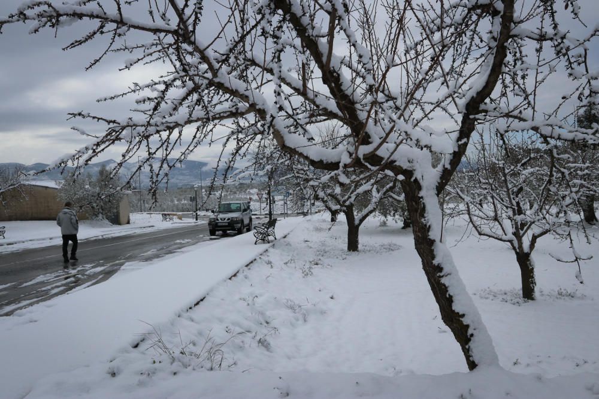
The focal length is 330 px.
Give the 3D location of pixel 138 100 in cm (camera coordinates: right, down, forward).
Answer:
(-139, -86, 285)

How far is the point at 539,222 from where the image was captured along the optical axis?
24.0 ft

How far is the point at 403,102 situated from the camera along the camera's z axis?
3.28m

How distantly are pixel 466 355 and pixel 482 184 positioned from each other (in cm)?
534

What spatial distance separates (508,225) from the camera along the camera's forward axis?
21.8m

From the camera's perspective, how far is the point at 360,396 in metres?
2.68

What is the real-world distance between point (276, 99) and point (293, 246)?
40.2 ft

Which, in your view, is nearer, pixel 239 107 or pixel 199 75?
pixel 199 75

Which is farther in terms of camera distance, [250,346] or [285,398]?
[250,346]

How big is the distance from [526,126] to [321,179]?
1792mm

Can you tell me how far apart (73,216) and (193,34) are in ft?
36.7

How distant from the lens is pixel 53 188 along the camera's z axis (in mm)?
27672

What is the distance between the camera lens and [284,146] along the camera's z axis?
9.78ft

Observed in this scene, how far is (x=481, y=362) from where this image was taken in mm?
2975

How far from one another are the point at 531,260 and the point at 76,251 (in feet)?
49.6

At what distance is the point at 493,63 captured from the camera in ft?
8.99

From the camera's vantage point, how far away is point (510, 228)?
18.3 metres

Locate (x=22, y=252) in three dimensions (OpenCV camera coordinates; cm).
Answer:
(-1125, 214, 1338)

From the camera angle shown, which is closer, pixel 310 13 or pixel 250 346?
pixel 310 13

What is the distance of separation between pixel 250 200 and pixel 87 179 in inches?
548

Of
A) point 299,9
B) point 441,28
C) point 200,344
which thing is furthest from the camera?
point 200,344

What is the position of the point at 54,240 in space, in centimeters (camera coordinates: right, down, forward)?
(-1347, 224, 1809)

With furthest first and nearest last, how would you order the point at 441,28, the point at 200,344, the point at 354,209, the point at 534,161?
1. the point at 354,209
2. the point at 534,161
3. the point at 200,344
4. the point at 441,28
